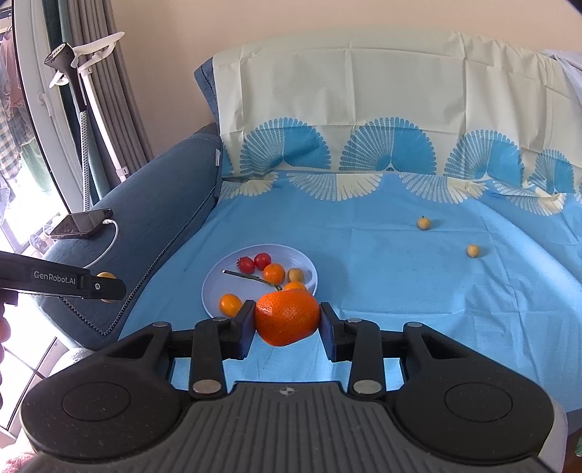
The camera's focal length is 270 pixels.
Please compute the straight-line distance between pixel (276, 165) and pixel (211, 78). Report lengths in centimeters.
about 35.1 centimeters
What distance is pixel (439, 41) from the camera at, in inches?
about 18.9 inches
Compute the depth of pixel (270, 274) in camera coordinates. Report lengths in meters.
about 0.458 meters
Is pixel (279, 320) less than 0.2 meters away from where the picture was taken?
yes
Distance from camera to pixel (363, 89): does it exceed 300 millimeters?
yes
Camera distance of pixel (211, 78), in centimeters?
about 69.7 centimeters
